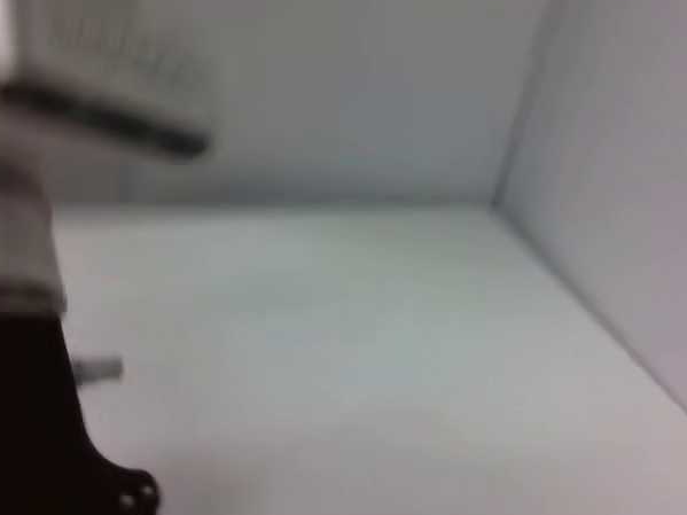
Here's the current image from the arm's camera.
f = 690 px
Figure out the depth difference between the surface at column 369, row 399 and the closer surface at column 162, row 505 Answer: 90 millimetres
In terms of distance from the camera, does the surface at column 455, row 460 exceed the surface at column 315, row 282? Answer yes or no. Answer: no
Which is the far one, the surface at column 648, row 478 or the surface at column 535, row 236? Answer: the surface at column 535, row 236
